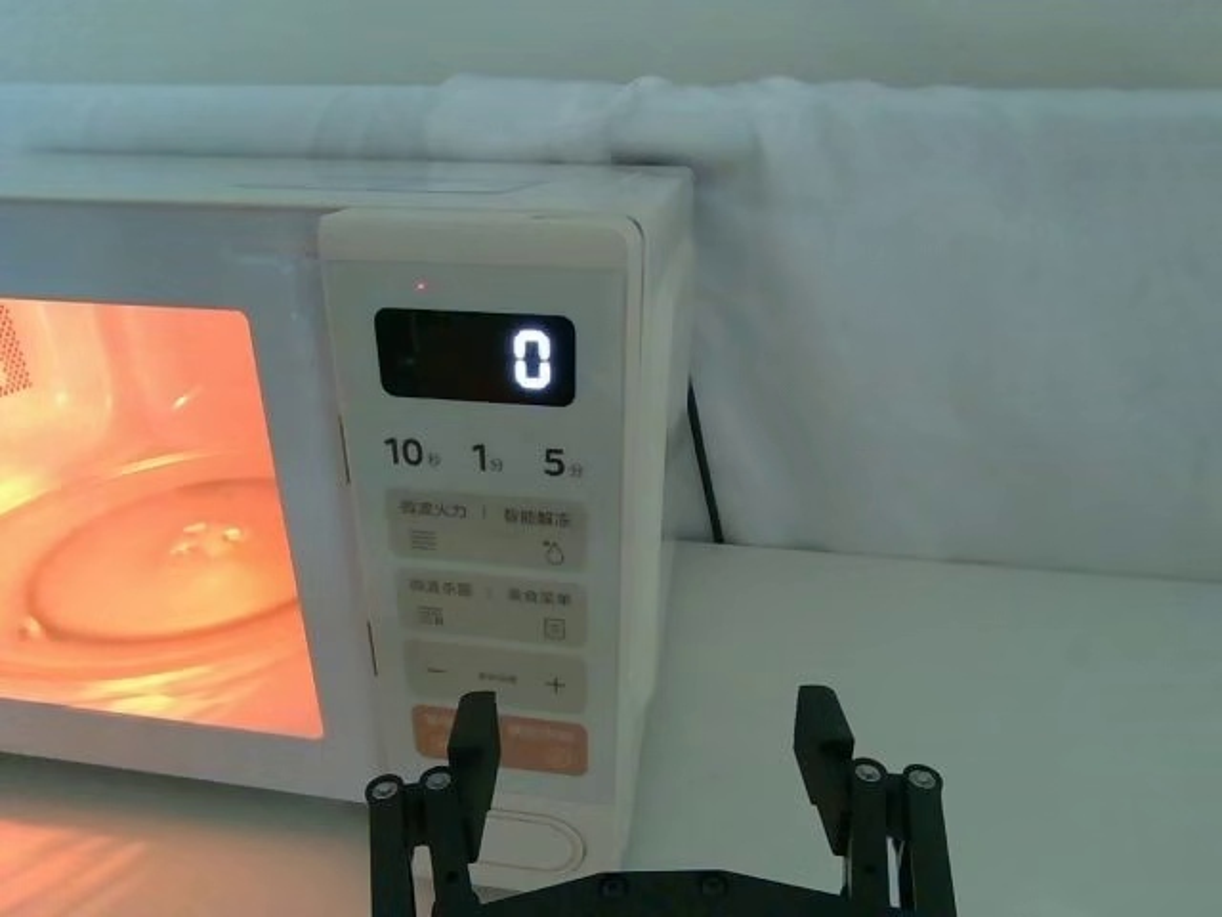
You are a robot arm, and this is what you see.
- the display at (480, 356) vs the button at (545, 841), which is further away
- The button
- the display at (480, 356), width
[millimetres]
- Approximately 23 mm
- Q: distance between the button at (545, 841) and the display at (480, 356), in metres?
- Approximately 0.173 m
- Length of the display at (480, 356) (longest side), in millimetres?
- Approximately 52 mm
